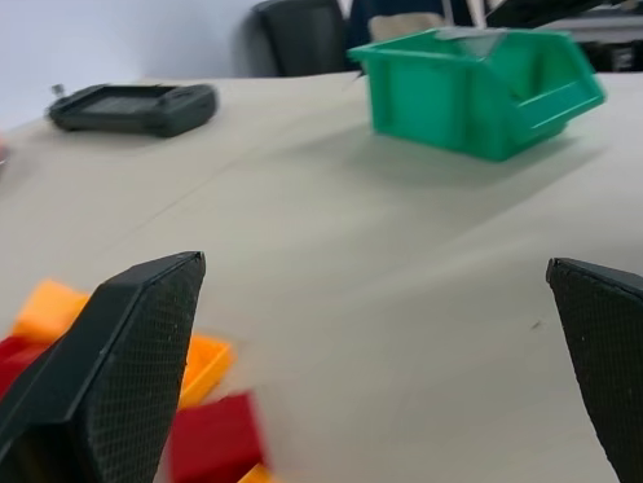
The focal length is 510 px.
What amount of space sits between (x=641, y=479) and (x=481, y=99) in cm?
34.4

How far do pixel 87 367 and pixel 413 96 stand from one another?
1.337 ft

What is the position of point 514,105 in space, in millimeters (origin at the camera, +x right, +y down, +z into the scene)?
(141, -100, 366)

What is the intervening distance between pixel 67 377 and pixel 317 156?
0.416m

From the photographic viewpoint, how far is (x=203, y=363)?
217 millimetres

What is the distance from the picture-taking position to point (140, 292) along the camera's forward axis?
0.076 metres

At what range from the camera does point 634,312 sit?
7.3 cm

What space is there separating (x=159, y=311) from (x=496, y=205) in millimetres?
296

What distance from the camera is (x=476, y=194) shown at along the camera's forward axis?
0.355 meters

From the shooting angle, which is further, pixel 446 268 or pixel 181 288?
pixel 446 268

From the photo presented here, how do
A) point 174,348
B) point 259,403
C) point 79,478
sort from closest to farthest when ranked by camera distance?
point 79,478, point 174,348, point 259,403

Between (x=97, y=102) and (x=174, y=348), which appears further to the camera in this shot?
(x=97, y=102)

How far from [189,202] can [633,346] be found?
1.185 feet

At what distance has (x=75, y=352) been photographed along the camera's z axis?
0.065 m

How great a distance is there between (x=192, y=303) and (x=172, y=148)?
1.559 feet

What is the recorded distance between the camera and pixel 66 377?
61 mm

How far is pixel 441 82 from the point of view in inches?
15.64

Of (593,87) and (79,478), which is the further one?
(593,87)

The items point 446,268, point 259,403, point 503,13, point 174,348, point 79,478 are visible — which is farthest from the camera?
point 503,13

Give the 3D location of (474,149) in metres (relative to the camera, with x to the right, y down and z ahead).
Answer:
(0.123, -0.074, 0.407)

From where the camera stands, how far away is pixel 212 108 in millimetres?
591

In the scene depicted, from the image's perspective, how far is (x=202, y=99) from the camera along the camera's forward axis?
570 millimetres

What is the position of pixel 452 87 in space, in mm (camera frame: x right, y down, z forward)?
(101, -120, 391)
